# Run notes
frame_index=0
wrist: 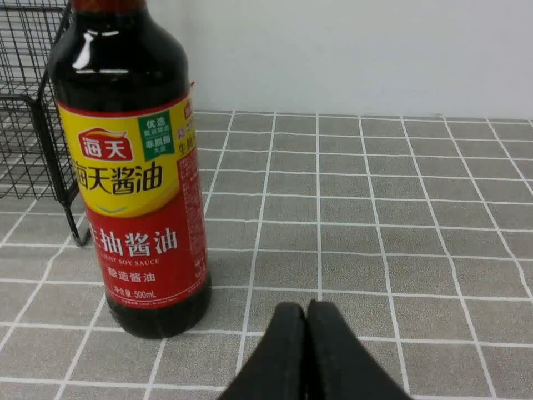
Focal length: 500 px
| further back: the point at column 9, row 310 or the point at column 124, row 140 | the point at column 9, row 310 |
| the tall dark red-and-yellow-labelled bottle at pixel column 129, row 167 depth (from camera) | 0.241 m |
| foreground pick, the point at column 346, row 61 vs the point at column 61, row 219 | the point at column 61, row 219 |
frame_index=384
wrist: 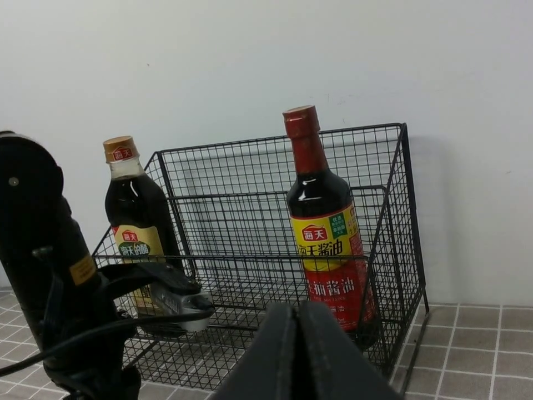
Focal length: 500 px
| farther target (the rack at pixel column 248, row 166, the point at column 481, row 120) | the rack at pixel column 248, row 166 |
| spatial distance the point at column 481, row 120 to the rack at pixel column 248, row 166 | 0.303 m |
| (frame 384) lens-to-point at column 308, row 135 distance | 0.473 m |
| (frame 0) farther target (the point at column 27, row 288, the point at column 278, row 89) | the point at column 278, row 89 |
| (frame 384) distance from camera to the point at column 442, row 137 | 0.571 m |
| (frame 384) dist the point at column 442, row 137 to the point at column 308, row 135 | 0.190 m |
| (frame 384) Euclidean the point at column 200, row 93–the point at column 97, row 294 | 0.373 m |
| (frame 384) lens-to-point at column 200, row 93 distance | 0.686 m |
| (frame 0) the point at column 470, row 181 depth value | 0.479 m |
